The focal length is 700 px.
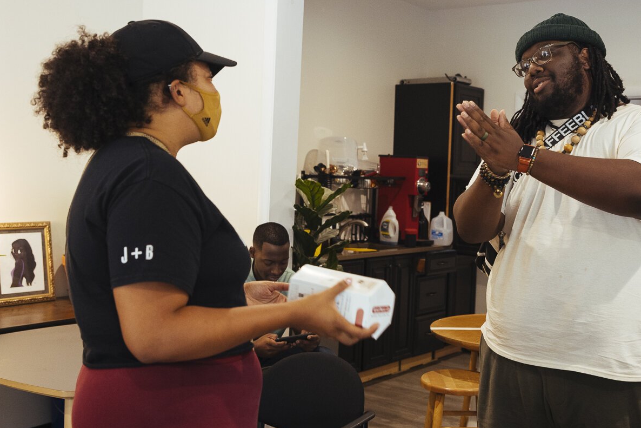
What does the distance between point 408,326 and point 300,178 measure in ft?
5.25

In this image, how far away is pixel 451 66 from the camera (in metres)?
6.44

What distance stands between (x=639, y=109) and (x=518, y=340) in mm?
638

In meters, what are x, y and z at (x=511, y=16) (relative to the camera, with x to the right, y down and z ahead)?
(1.66, -1.72, 6.04)

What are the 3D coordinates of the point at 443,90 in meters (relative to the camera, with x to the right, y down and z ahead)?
(1.04, -1.05, 5.89)

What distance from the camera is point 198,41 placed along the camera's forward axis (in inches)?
146

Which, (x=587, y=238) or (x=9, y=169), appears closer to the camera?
(x=587, y=238)

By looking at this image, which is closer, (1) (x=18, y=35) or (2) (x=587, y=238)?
(2) (x=587, y=238)

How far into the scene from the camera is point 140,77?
1190 mm

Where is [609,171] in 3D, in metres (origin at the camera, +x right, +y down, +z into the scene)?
(0.61, -0.09, 1.46)

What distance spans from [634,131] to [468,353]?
4.79 meters

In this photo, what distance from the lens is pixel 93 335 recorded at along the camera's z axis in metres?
1.16

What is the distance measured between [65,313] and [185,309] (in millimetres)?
2472

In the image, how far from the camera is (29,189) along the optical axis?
3.65m

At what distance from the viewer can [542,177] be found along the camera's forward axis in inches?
59.6

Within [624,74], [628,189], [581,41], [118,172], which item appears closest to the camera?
[118,172]

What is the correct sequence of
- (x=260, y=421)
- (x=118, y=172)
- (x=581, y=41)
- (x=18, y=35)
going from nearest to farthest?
(x=118, y=172)
(x=581, y=41)
(x=260, y=421)
(x=18, y=35)

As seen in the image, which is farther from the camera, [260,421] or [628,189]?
[260,421]

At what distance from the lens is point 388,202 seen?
18.7 feet

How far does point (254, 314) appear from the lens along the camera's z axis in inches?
43.7

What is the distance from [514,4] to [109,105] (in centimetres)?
550

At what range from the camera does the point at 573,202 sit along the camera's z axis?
1.65 m

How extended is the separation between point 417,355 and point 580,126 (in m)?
3.97
